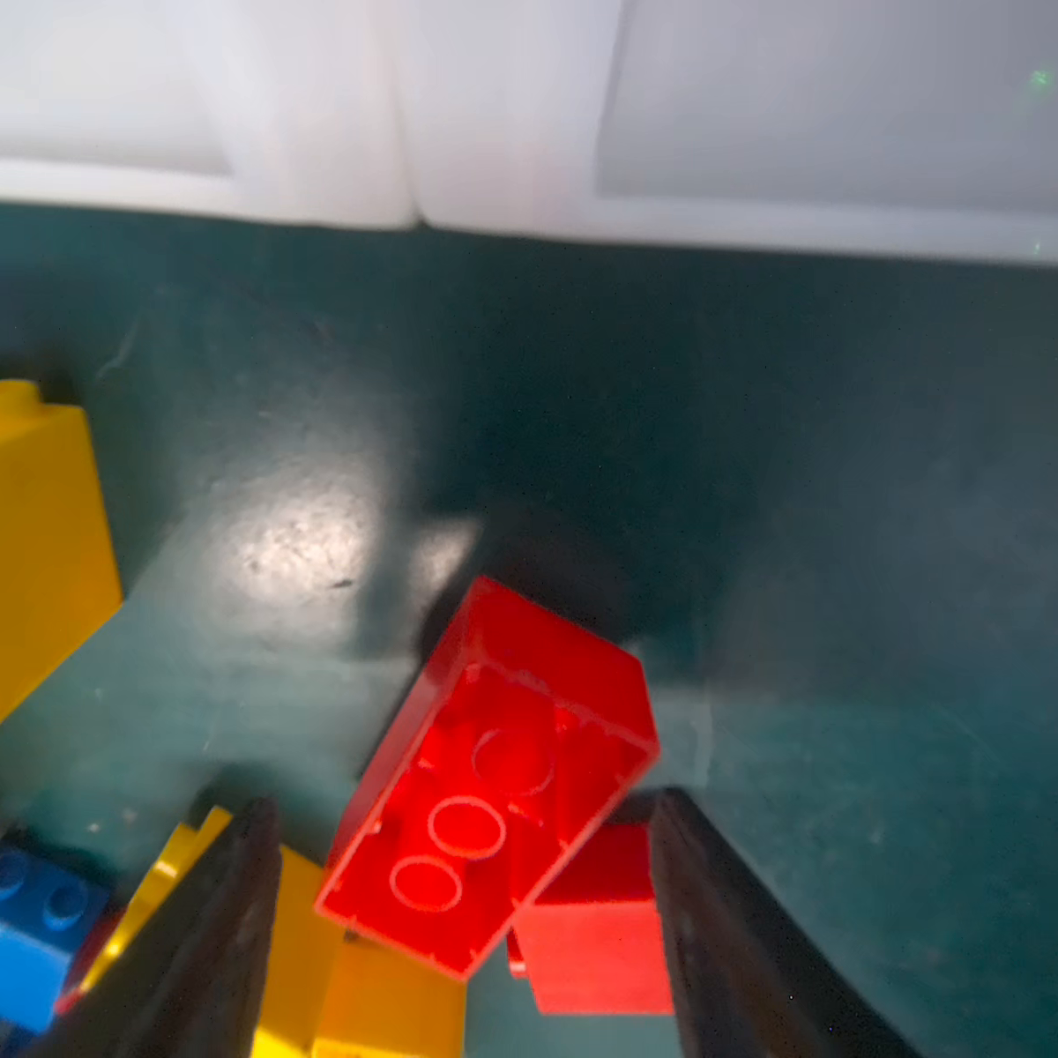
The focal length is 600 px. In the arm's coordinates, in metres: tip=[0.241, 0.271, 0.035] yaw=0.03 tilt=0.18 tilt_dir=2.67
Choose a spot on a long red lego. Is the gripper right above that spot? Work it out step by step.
Long red lego: pixel (517, 733)
Where the gripper would land: (447, 810)
Gap right in the picture ≈ 0.010 m
Gap up in the picture ≈ 0.016 m
Picture right, in the arm's axes = (cos(yaw), sin(yaw)) = (cos(0.03), sin(0.03)) = (1.000, 0.030)
Picture up, in the arm's axes = (-sin(yaw), cos(yaw)) = (-0.030, 1.000)
Move = gap right * picture right + gap up * picture up = 0.010 * (1.000, 0.030) + 0.016 * (-0.030, 1.000) = (0.010, 0.016) m
Goal = tip + move = (0.241, 0.271) + (0.010, 0.016) = (0.251, 0.287) m
Length of the move = sqrt(0.010^2 + 0.016^2) = 0.019 m
Lined up (within 0.02 m)? 0.019 < 0.02, so yes
